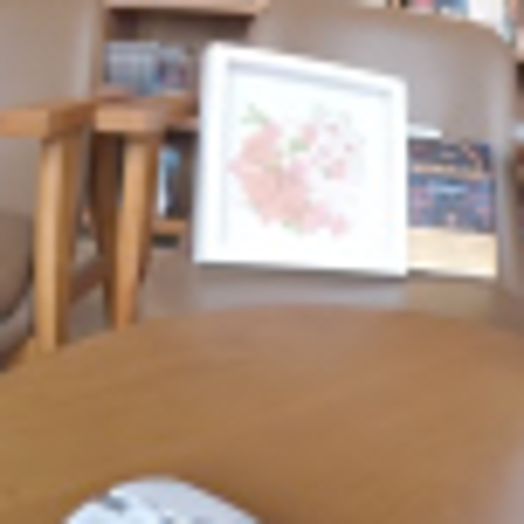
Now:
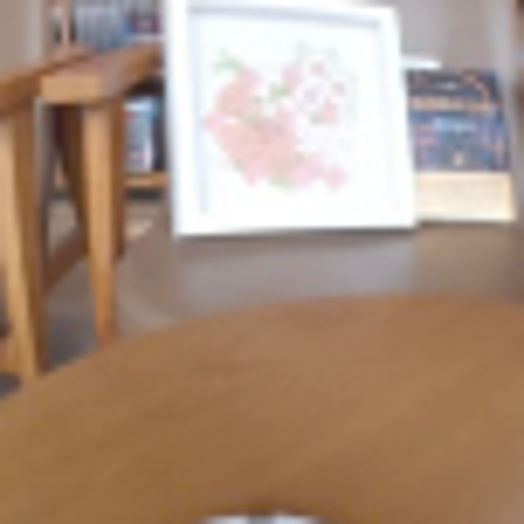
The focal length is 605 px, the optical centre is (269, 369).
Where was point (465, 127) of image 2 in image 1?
[458, 191]
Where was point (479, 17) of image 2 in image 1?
[479, 93]
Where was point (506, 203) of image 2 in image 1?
[490, 262]
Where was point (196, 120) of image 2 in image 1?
[223, 162]
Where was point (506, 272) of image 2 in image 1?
[482, 314]
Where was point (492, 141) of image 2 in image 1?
[481, 205]
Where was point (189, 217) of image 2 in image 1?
[209, 245]
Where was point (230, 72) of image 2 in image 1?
[256, 124]
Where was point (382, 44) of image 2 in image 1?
[391, 112]
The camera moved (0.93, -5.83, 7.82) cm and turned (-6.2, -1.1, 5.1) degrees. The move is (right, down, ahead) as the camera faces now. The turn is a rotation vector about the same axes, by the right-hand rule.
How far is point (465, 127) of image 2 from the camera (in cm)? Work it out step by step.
Same point in image 1: (458, 191)
Lens distortion: too large to triangulate
Depth by eye ≈ 71.4 cm
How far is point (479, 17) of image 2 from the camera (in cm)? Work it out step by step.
Same point in image 1: (479, 93)
Lens distortion: too large to triangulate
Depth by eye ≈ 71.5 cm
